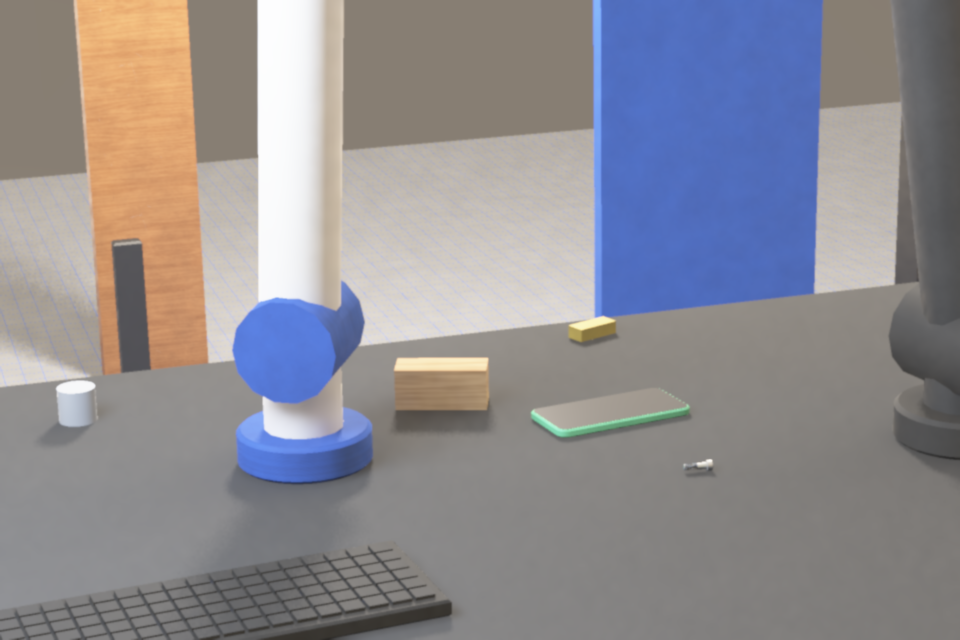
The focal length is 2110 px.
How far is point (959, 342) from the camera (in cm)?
188.0
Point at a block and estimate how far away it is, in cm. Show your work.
Pixel: (592, 329)
Opposite edges: (569, 335), (615, 323)
Apparent size = √((615 − 569)² + (335 − 323)²) = 48 px
True size ≈ 5.4 cm
Depth = focal length × true size ÷ apparent size = 2110 × 5.4 ÷ 48 = 237.4 cm
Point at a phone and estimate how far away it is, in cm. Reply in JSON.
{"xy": [609, 412], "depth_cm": 202.9}
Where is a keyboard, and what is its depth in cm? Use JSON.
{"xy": [248, 602], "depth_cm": 161.0}
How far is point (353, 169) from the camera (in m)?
6.390
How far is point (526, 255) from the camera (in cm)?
541.9
